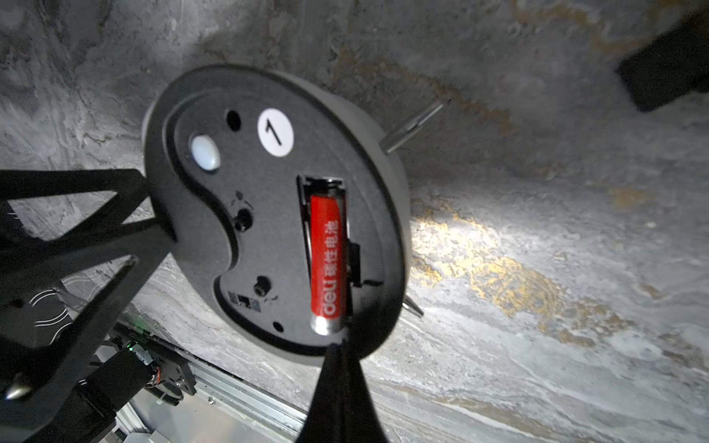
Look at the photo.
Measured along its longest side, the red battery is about 4.8 cm.
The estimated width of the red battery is 1.2 cm.
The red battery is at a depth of 8.2 cm.
